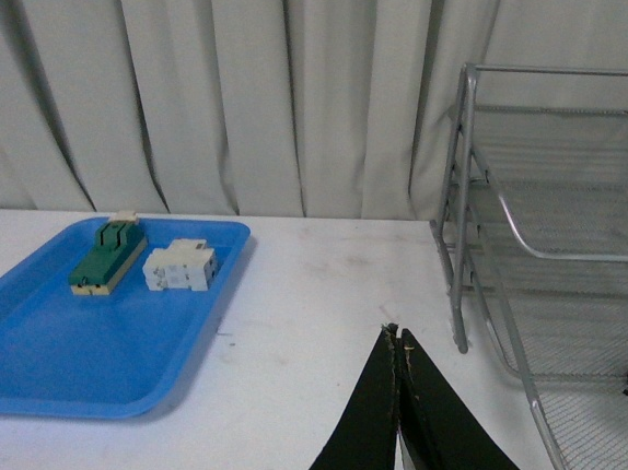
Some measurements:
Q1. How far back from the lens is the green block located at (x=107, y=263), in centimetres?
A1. 52.9cm

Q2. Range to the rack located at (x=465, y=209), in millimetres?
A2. 444mm

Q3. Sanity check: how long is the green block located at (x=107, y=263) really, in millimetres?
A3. 122mm

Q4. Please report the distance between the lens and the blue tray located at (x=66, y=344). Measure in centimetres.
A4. 46.3cm

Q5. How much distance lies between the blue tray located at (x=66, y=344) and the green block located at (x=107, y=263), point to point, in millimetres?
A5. 106mm

